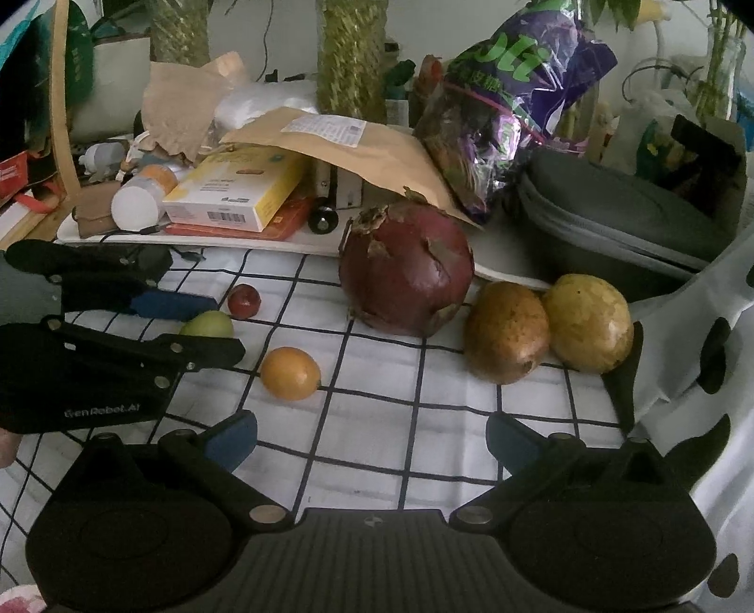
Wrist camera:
What gripper opening do I need for the large dark red fruit in centimeters? Digits only.
Answer:
7.4
From the camera's point of view, is the purple bag or the yellow box farther away?
Answer:
yellow box
Determine whether the brown envelope or the large dark red fruit is closer to the camera.
Answer:
large dark red fruit
What's farther from the viewpoint: the bottle or the grey case?
Answer:
bottle
